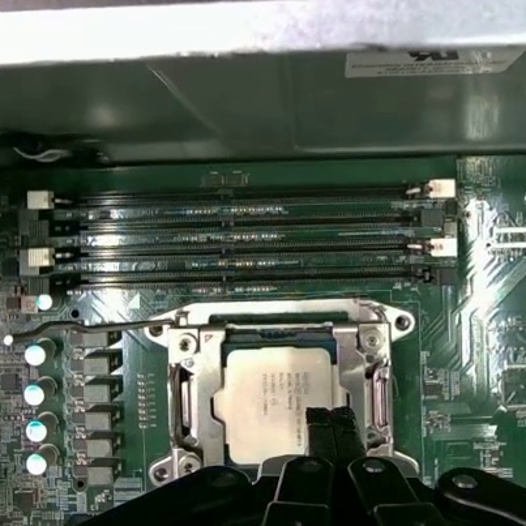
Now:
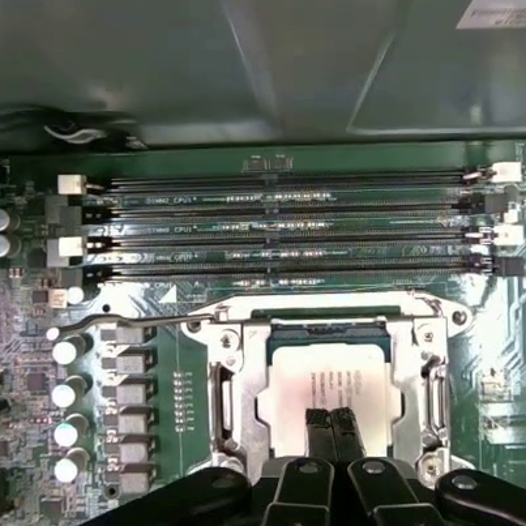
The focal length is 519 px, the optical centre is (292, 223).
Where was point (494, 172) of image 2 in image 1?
[430, 189]
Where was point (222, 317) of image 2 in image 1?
[182, 322]
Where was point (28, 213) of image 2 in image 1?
[2, 225]
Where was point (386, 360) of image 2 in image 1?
[333, 363]
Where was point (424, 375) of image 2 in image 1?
[369, 376]
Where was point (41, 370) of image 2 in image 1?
[14, 371]
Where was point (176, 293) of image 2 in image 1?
[140, 299]
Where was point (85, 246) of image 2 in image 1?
[54, 256]
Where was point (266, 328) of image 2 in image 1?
[221, 332]
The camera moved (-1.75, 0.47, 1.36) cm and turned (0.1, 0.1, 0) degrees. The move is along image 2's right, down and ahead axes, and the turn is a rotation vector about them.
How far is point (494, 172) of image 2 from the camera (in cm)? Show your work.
In image 1: (430, 189)
Lens distortion: small
With the camera's turn undone = (430, 189) rotated by (-0.1, -0.1, 0) degrees = (429, 190)
Disparity in x = 429 - 494 = -65 px
Pixels from centre = 429 - 292 = 137 px
Depth = (focal length * move right - pixels from centre * move ahead) / disparity = (519 * (-1.75) - 137 * 1.36) / (-65) = (-908.25 - 186.32) / (-65) = -1094.57 / (-65) = 16.8 cm
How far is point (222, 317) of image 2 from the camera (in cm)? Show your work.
In image 1: (182, 322)
Lens distortion: small
With the camera's turn undone = (182, 322) rotated by (-0.1, -0.1, 0) degrees = (181, 323)
Disparity in x = 181 - 222 = -41 px
Pixels from centre = 181 - 292 = -111 px
Depth = (focal length * move right - pixels from centre * move ahead) / disparity = (519 * (-1.75) - (-111) * 1.36) / (-41) = (-908.25 - (-150.96)) / (-41) = -757.29 / (-41) = 18.5 cm
